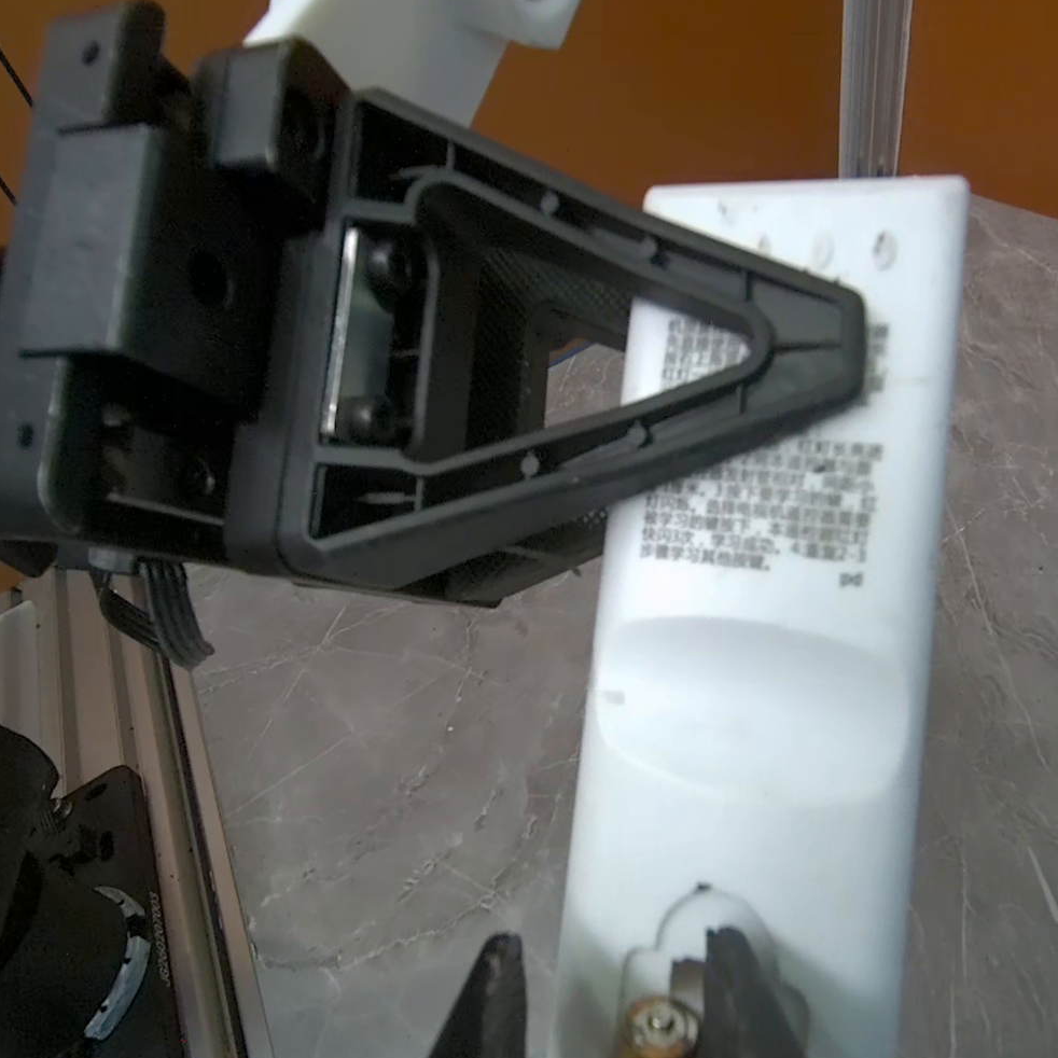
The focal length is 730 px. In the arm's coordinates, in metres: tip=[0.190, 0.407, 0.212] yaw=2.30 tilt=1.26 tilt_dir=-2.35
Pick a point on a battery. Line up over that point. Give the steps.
Battery: at (656, 1039)
Going straight down, the gripper lands at: (629, 985)
Gap right in the picture ~ 0.003 m
Gap up in the picture ~ -0.007 m
Picture right, in the arm's axes = (cos(yaw), sin(yaw)) = (cos(2.30), sin(2.30)) = (-0.666, 0.746)
Picture up, in the arm's axes = (-sin(yaw), cos(yaw)) = (-0.746, -0.666)
Move = gap right * picture right + gap up * picture up = 0.003 * (-0.666, 0.746) + (-0.007) * (-0.746, -0.666) = (0.003, 0.007) m
New position = tip + move = (0.190, 0.407) + (0.003, 0.007) = (0.193, 0.414) m
Distance to move = sqrt(0.003**2 + 0.007**2) = 0.008 m
Lined up before the move (within 0.02 m)? 0.008 < 0.02, so yes
